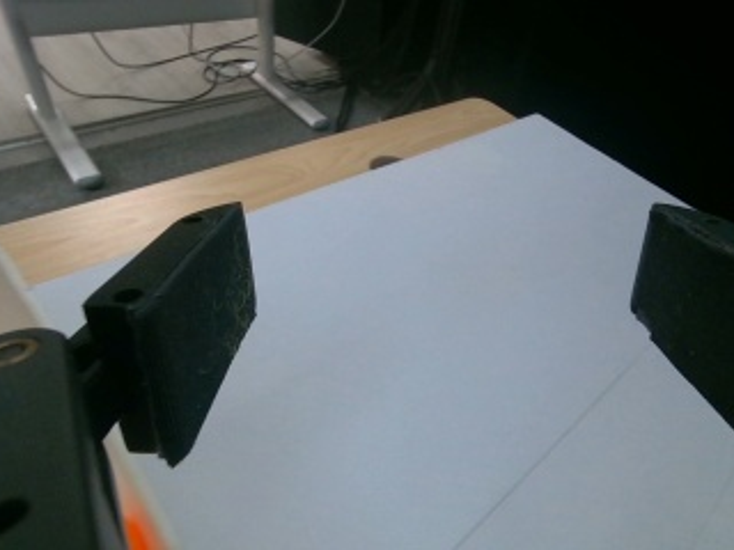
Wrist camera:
Ranking point (462, 76) and point (581, 152) by distance from the camera, which comes out farther? Tell me briefly. -> Comparing how far point (462, 76) and point (581, 152) are from the camera, the farther is point (462, 76).
From where the camera is, is point (299, 97) the more distant one compared to point (496, 85)? (Y/N) -> Y
Now determine: point (221, 170) or point (372, 486), which is farther from the camera? Tell me briefly. -> Of point (221, 170) and point (372, 486), the one with the larger depth is point (221, 170).
What's the range from the camera to point (294, 120)? Tell me briefly. -> In camera coordinates, point (294, 120) has a depth of 1.94 m.
What is the true 3D distance from point (581, 152) to point (299, 97)? Tell me briefly. -> The distance of point (581, 152) from point (299, 97) is about 1.59 m.
